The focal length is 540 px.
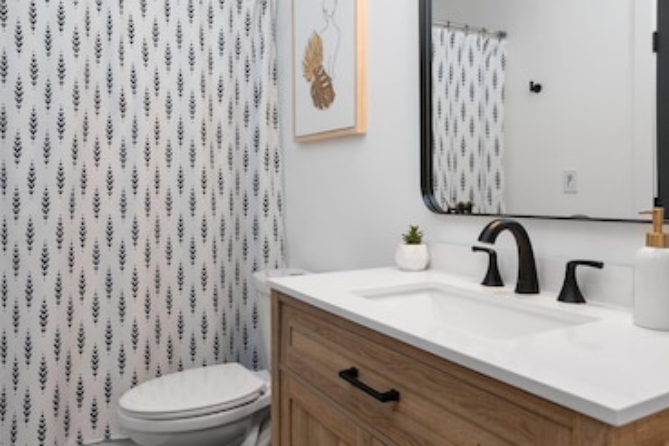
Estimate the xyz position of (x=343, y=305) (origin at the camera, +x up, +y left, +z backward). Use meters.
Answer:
(-0.16, -0.02, -1.09)

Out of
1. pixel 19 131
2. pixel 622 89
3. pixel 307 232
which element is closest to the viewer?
pixel 622 89

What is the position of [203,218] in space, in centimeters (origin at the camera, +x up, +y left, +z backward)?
(2, 54, -221)

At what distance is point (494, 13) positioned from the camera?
4.32 feet

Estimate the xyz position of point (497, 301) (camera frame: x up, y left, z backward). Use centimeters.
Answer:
(-17, -35, -117)

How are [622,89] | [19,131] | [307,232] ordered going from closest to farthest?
[622,89]
[19,131]
[307,232]

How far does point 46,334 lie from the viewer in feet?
6.40

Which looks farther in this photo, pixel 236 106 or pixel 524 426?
pixel 236 106

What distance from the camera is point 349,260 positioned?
6.30 ft

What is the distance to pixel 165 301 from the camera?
215 cm

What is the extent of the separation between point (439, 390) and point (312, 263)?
1.33 m

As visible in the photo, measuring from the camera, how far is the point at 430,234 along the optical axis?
1538 mm

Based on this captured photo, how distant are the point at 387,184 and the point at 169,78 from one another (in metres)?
1.02

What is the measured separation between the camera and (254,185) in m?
2.34

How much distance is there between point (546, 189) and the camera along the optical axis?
1.23m

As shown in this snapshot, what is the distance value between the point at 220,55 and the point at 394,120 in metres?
0.95

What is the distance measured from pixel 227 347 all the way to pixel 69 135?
1.05 m

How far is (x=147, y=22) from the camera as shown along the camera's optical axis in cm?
205

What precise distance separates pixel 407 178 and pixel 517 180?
39cm

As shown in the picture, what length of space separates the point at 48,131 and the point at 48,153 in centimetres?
8

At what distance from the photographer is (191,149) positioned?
7.09 feet

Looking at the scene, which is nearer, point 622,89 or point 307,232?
point 622,89
